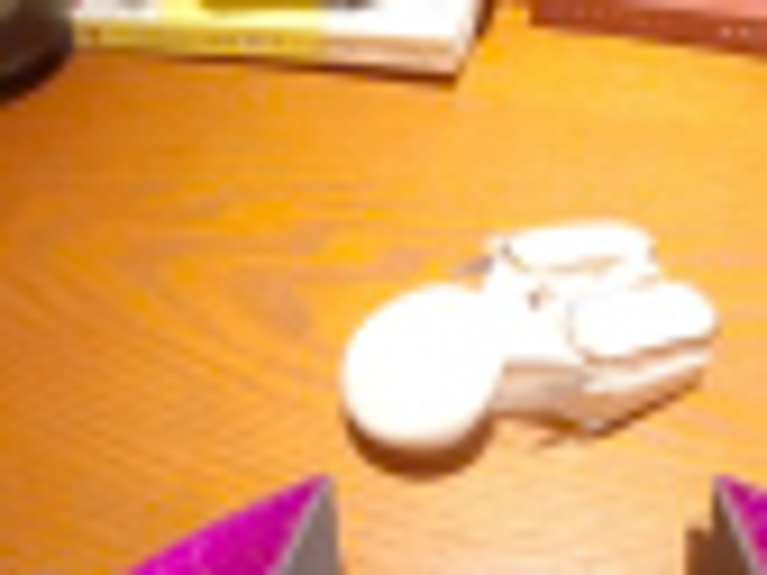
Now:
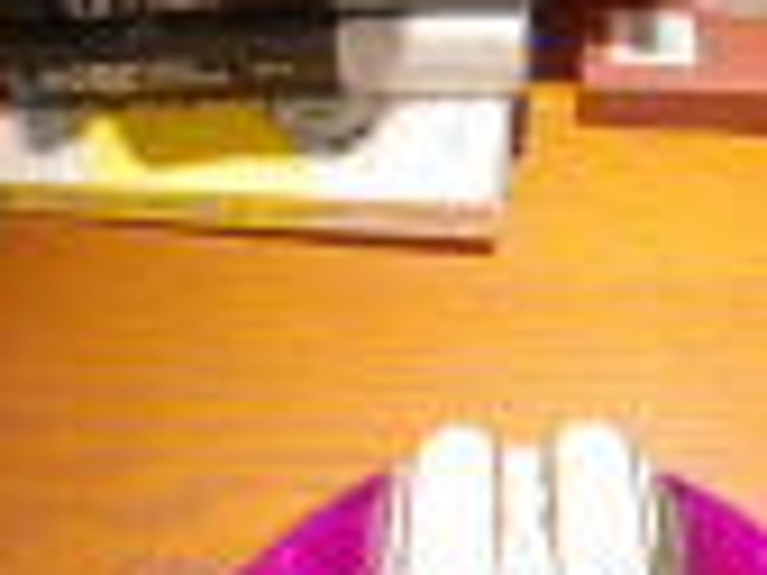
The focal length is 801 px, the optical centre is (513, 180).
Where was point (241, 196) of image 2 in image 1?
[281, 32]
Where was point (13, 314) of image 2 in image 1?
[90, 109]
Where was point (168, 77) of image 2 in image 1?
out of view
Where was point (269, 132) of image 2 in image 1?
out of view
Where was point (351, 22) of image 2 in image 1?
out of view
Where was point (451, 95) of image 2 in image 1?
out of view
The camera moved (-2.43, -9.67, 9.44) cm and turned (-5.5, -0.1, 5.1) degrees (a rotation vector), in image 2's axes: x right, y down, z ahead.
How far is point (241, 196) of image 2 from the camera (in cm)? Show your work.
Match in image 1: (281, 32)
Lens distortion: too large to triangulate
Depth ≈ 25.2 cm
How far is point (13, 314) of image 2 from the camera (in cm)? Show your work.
Match in image 1: (90, 109)
Lens distortion: too large to triangulate
Depth ≈ 24.3 cm
